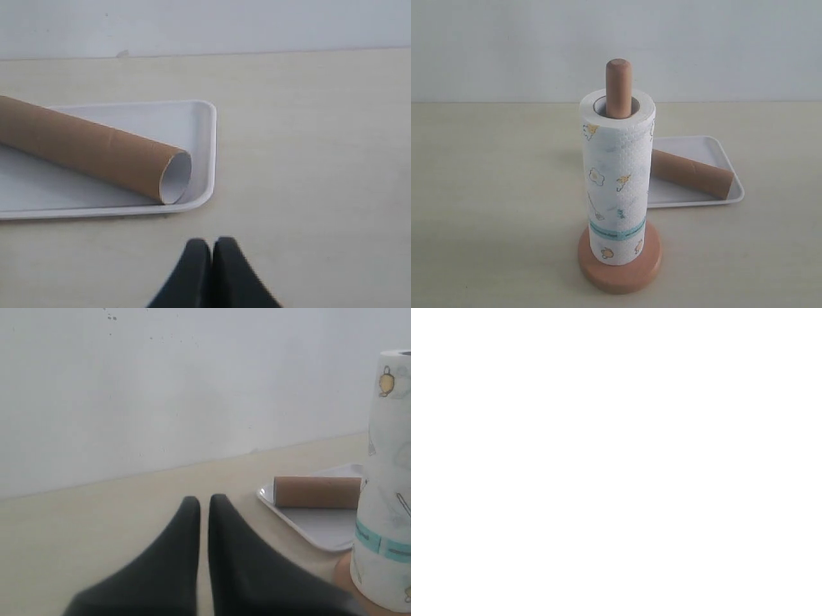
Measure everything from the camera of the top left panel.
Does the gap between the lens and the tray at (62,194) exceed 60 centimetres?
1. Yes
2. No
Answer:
2.
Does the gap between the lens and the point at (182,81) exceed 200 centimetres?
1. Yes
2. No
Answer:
2.
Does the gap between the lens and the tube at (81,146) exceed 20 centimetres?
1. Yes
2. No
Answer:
1.
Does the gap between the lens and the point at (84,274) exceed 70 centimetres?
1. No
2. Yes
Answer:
1.
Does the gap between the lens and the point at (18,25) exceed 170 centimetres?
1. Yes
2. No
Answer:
2.
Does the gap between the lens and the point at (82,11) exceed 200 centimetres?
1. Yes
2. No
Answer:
2.
